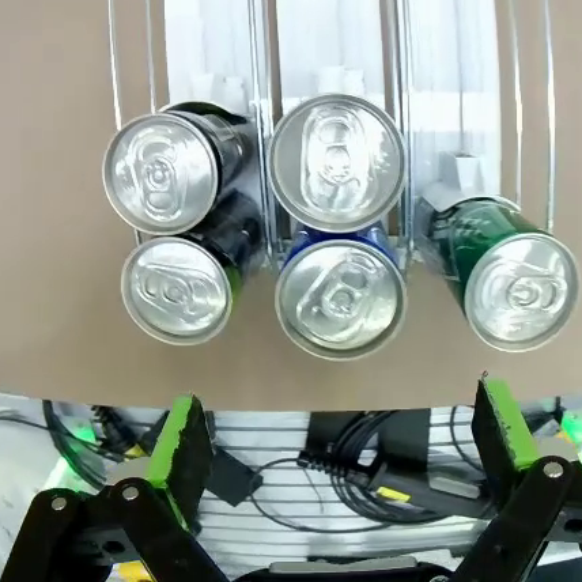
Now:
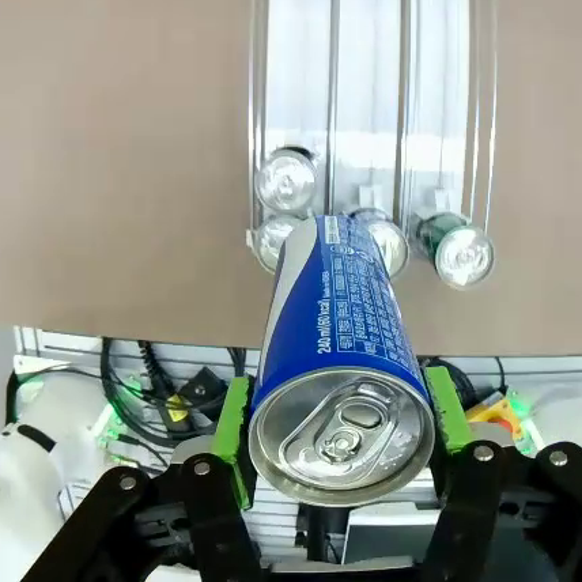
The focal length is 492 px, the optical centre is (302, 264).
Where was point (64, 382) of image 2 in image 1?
[7, 435]
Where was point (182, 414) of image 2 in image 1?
hidden
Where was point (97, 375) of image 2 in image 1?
[43, 426]
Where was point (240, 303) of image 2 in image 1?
[170, 352]
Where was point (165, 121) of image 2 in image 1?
[31, 98]
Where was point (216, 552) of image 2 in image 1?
on the gripper
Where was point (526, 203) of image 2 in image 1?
out of view
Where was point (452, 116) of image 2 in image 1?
[471, 31]
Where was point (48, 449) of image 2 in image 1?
out of view
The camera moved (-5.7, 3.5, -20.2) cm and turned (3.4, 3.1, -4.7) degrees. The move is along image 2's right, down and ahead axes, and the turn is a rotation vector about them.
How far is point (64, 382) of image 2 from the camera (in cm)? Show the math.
In image 1: (7, 435)
Lens distortion: too large to triangulate
Estimated depth ≈ 71.7 cm
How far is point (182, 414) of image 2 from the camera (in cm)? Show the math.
In image 1: hidden, so can't triangulate
Estimated depth ≈ 73.3 cm
